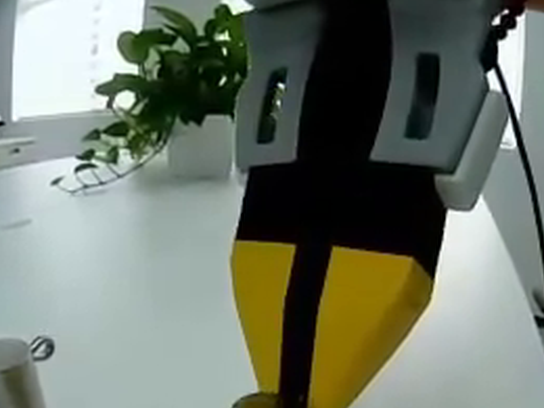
Prompt: Check whether pixel (528, 270) lies at a greater depth than pixel (216, 224).
(A) No (B) Yes
Response: B

Prompt: Along the viewing direction, how far away is pixel (270, 109)?
(A) 82 millimetres (B) 138 millimetres
Response: B

Prompt: Work out whether pixel (254, 383) or pixel (187, 197) is the more distant one.
(A) pixel (187, 197) (B) pixel (254, 383)
Response: A

Prompt: Along the viewing direction, how far away is pixel (319, 19)?
(A) 130 millimetres (B) 223 millimetres (C) 76 millimetres
Response: A

Prompt: Estimate depth: pixel (459, 42).
(A) 101 millimetres (B) 22 millimetres (C) 47 millimetres
Response: A

Prompt: How far is pixel (319, 19) to pixel (254, 383)?
(A) 278 millimetres (B) 755 millimetres (C) 169 millimetres (D) 458 millimetres
Response: C

